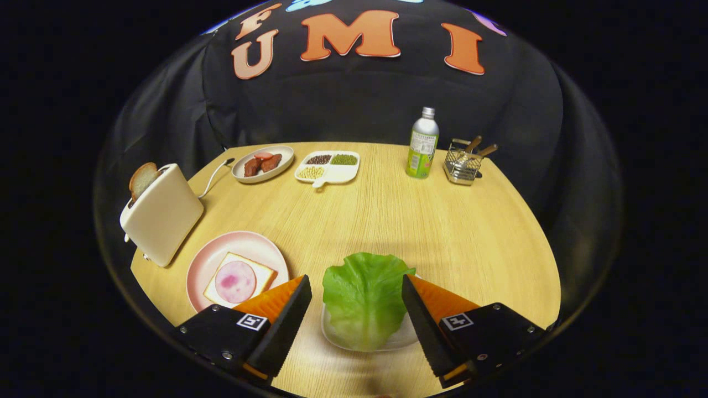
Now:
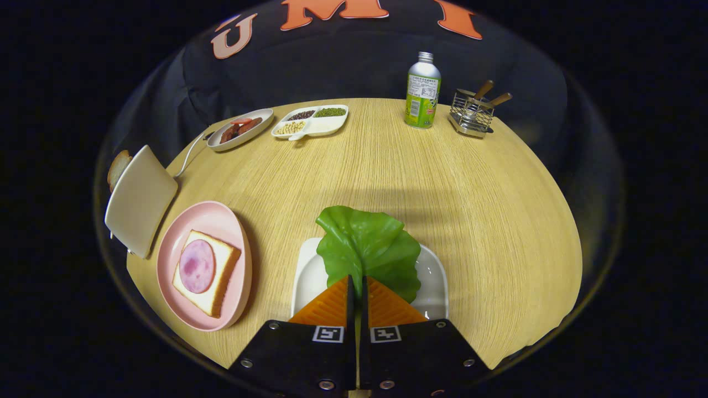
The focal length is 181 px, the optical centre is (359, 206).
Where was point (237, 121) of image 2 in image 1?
[259, 155]
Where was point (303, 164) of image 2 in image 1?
[324, 208]
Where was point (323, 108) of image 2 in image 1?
[338, 153]
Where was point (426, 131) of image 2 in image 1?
[423, 182]
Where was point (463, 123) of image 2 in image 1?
[455, 171]
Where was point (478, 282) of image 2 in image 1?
hidden
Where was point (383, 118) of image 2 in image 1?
[388, 167]
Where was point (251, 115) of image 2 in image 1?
[272, 150]
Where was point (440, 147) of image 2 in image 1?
[432, 197]
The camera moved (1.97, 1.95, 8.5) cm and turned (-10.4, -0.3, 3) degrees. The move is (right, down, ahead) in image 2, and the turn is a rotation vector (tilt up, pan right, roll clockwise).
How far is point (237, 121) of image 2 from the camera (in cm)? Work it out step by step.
Same point in image 1: (259, 155)
Lens distortion: too large to triangulate
Depth by eye: about 37.1 cm
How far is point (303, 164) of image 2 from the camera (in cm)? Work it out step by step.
Same point in image 1: (324, 208)
Lens distortion: too large to triangulate
Depth by eye: about 27.2 cm
